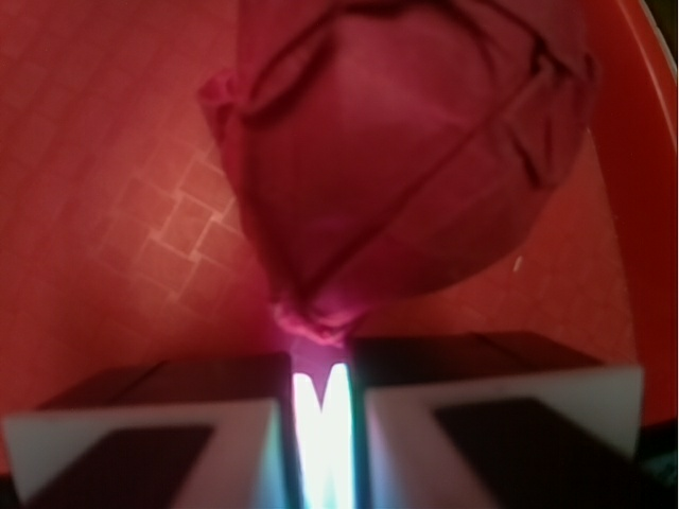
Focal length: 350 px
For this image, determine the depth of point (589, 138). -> 7.4 centimeters
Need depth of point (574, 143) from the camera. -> 7.4 centimeters
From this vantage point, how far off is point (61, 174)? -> 6.2 centimeters
